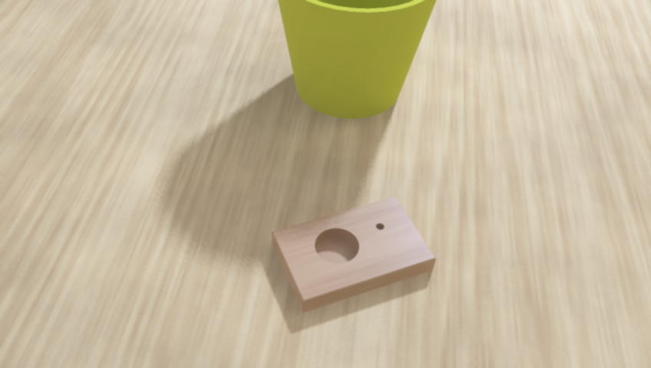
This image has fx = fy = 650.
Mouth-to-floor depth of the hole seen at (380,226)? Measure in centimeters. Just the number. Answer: 0.3
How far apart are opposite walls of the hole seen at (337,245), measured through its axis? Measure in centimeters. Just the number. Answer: 2.0
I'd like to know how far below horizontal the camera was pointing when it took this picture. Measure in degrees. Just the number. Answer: 47
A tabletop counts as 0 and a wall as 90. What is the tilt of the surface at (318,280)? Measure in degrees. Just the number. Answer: 0
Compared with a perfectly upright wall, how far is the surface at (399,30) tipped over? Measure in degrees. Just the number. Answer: 10
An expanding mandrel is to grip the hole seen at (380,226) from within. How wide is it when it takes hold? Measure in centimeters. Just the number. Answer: 0.4
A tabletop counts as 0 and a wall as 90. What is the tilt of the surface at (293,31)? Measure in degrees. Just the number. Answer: 80
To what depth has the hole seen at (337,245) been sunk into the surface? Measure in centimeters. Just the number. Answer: 0.7
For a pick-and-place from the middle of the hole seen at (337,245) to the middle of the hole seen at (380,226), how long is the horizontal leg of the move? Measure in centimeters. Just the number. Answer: 2.4
